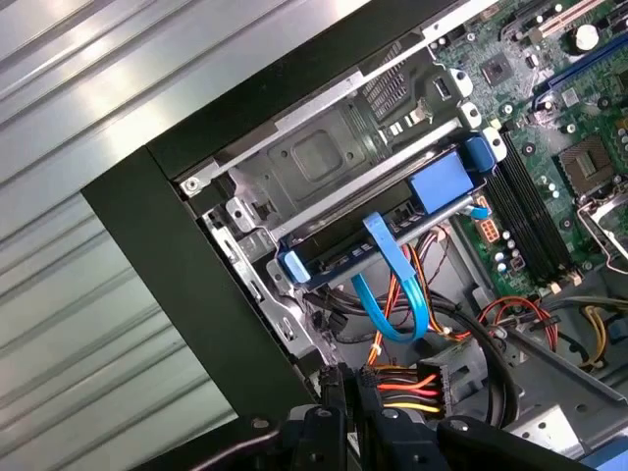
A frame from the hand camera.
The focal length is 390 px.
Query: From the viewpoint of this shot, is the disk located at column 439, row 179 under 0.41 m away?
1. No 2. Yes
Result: 2. Yes
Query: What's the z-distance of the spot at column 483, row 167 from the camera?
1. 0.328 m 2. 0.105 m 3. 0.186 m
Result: 3. 0.186 m
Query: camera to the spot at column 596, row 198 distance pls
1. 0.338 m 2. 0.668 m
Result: 1. 0.338 m
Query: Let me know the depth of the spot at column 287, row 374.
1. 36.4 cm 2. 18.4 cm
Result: 2. 18.4 cm
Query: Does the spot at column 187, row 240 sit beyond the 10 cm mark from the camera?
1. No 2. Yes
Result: 2. Yes
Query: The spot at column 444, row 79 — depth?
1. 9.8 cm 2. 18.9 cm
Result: 2. 18.9 cm
